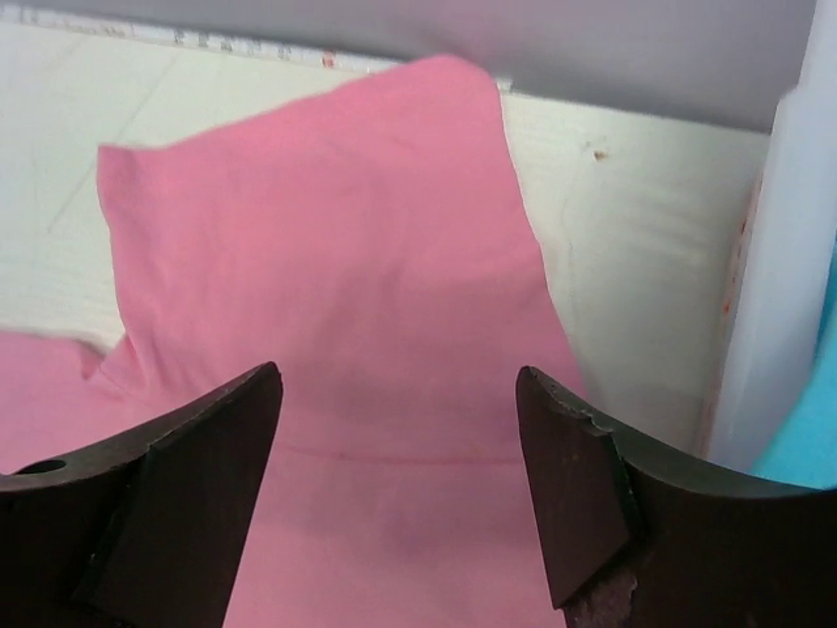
1. Find the left/right offset of the pink cloth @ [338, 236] relative to the tips of the gripper.
3.0 cm left
2. What is the depth gap between the gripper fingertips and the pink cloth, along the approach direction only?
9.0 cm
